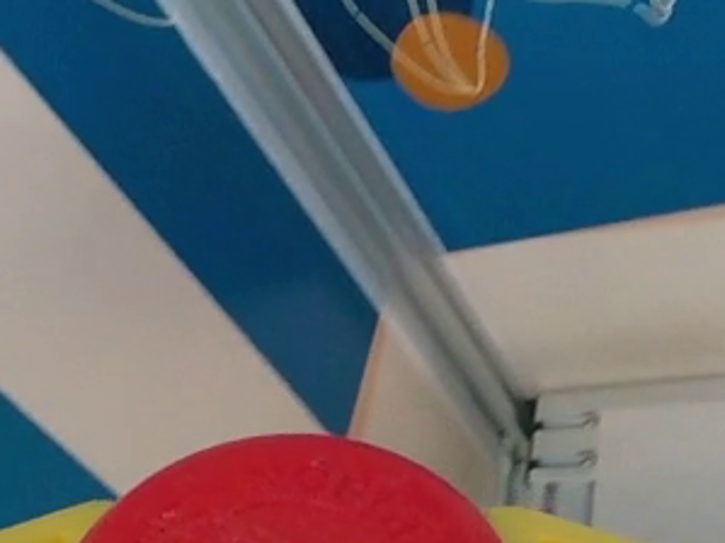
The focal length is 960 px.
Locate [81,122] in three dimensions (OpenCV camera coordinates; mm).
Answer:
(-118, -62, 388)

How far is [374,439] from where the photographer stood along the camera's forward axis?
0.559m

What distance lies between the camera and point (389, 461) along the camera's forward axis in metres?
0.078

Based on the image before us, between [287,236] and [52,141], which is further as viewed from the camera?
[287,236]

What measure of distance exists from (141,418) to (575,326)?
0.318 m

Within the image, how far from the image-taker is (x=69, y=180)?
1.240 feet

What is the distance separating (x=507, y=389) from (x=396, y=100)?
245mm

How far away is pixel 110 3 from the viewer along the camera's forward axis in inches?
16.35

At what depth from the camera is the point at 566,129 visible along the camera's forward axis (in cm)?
50.6

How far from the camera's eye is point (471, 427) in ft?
2.177

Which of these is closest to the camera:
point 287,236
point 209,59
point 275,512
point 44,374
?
point 275,512

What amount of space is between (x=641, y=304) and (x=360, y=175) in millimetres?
190

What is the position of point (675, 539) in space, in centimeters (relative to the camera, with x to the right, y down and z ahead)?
(17.2, 14.7, 55.1)

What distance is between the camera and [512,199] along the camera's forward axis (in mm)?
551

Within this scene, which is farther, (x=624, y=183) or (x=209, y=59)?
(x=624, y=183)

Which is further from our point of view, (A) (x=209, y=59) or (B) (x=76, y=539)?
(A) (x=209, y=59)

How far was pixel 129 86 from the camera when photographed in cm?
41.9

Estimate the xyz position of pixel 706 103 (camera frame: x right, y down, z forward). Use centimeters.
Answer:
(16.8, -8.3, 47.5)

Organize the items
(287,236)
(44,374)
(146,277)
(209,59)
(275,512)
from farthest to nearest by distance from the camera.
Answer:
(287,236) → (209,59) → (146,277) → (44,374) → (275,512)

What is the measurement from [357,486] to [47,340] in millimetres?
305

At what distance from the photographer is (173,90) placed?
445mm

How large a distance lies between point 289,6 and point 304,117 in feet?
0.201

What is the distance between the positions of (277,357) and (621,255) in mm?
214
